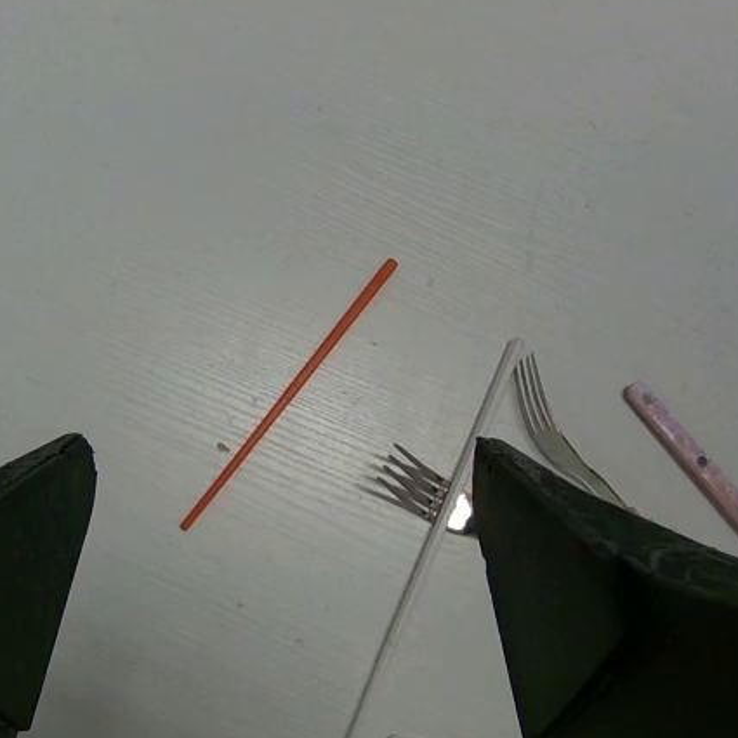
Tool tip moves 490 millimetres along its heading. Still short of the red chopstick afterwards?
Answer:
nope
Closer to the TCP: the silver fork at 547,436 or the patterned handle?
Answer:
silver fork
Left of the end effector or right of it, where's the red chopstick?
Answer:
right
